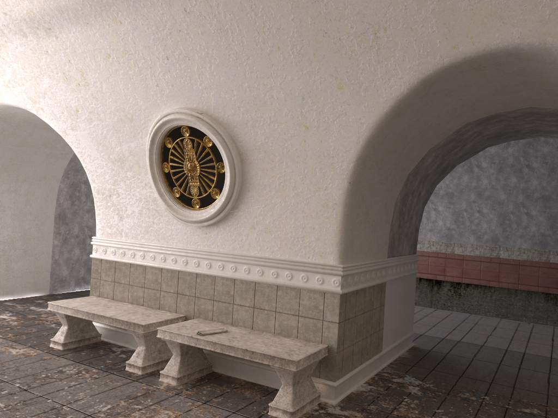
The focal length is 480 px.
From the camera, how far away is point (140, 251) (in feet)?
18.3

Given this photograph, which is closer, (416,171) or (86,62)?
(86,62)

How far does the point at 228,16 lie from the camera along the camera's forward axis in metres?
3.97

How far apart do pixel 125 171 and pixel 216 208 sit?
4.65 feet

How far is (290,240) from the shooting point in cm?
457

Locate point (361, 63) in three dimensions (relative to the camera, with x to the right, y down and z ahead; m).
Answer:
(0.63, -1.12, 3.73)

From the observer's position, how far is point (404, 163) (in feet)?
16.3

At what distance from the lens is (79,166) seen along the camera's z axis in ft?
28.1

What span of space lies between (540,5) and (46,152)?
288 inches

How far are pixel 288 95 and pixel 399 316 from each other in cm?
319

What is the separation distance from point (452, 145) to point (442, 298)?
7.20 m

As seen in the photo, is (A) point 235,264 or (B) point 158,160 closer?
(A) point 235,264

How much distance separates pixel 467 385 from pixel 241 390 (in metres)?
2.36

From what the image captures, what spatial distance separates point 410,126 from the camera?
4.31 m

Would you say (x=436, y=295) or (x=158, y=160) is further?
(x=436, y=295)

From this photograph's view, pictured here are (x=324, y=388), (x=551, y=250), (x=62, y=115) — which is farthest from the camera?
(x=551, y=250)

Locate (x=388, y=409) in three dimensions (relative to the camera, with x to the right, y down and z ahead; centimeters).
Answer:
(96, 176, 424)

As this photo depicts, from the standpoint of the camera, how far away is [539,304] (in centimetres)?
1075

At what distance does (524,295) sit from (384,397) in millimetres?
7857

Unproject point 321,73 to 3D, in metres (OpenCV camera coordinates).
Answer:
(0.35, -1.10, 3.92)

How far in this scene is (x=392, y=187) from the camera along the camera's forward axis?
200 inches

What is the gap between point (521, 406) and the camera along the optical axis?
4505 mm

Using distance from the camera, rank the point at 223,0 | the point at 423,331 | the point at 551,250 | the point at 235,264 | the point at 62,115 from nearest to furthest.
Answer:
the point at 223,0
the point at 235,264
the point at 62,115
the point at 423,331
the point at 551,250
